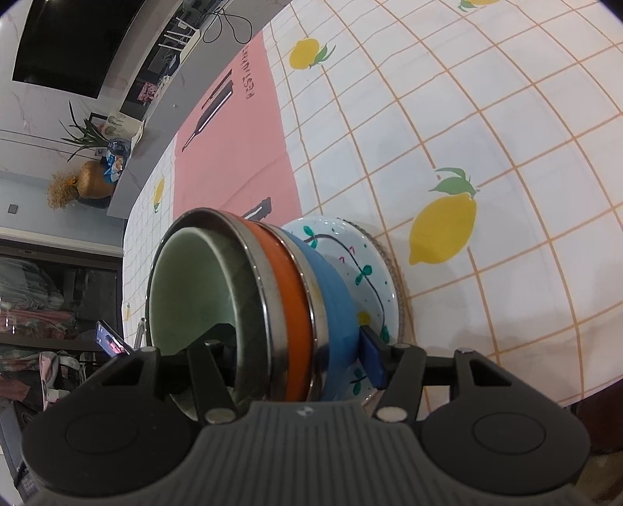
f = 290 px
Input: What's the camera depth reading for the lemon-print checked tablecloth at <487, 136>? Use a full sentence.
Output: Looking through the camera, the lemon-print checked tablecloth at <487, 136> is about 0.148 metres away.
Input: At what distance from the camera does the spot at <173, 376> appear? Use a full sentence.
Output: The image puts the spot at <173, 376> at a depth of 0.085 metres.
Input: The spot at <326, 288> to the lemon-print checked tablecloth at <487, 136>, how far? Use a full sentence.
Output: The distance of the spot at <326, 288> from the lemon-print checked tablecloth at <487, 136> is about 0.143 metres.
Input: How far back from the lens is the spot at <117, 132>? Use a full sentence.
Output: The z-distance from the camera to the spot at <117, 132> is 1.584 metres.
Input: What depth would a depth sensor at the camera report for the spot at <518, 233>? Use a full sentence.
Output: The estimated depth of the spot at <518, 233> from the camera is 0.133 metres.
Input: From the camera's point of view, which is nearer: the spot at <328, 327> or the spot at <441, 126>? Use a full sentence.
Output: Comparing the spot at <328, 327> and the spot at <441, 126>, the smaller distance from the camera belongs to the spot at <328, 327>.
